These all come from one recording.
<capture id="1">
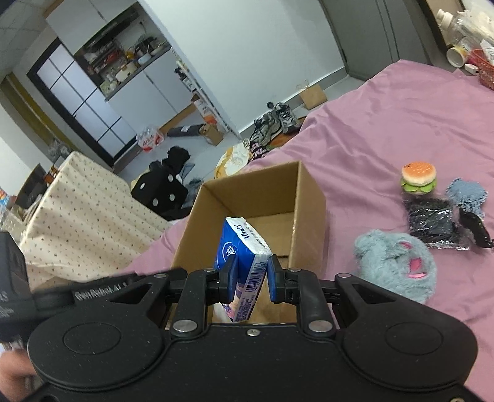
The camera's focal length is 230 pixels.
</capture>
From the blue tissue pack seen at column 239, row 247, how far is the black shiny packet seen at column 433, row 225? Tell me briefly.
Looks like 21.8 cm.
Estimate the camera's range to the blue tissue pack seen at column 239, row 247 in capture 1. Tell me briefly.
Roughly 14.1 cm.
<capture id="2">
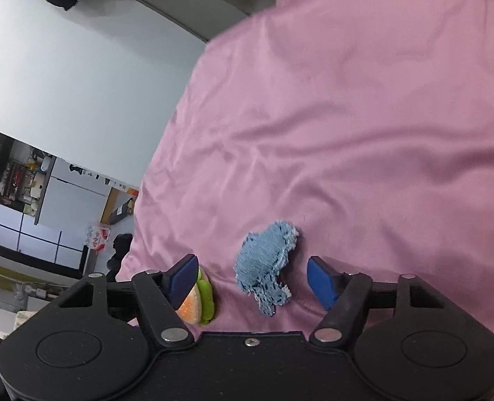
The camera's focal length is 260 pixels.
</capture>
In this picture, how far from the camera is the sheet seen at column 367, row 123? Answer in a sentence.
I'd say 15.1 cm.
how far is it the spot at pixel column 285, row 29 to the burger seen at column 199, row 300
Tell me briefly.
Close to 28.8 cm.
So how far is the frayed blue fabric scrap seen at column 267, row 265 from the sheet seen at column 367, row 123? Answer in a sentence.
That's roughly 11.4 cm.
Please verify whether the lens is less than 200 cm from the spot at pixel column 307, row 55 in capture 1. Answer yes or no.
Yes.
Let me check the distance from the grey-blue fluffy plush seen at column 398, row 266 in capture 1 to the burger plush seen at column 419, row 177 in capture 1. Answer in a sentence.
They're about 11.4 cm apart.
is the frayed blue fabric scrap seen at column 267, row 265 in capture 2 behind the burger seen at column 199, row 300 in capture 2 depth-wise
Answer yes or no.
No.
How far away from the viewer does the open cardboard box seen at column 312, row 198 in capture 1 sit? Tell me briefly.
About 24.6 cm.
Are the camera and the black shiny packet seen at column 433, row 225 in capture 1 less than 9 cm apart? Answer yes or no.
No.
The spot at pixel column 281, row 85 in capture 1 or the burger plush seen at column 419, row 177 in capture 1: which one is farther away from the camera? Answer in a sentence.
It would be the spot at pixel column 281, row 85 in capture 1.
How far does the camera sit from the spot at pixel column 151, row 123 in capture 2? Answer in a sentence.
I'd say 126.0 cm.
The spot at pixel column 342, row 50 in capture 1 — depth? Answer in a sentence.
It's about 120.4 cm away.
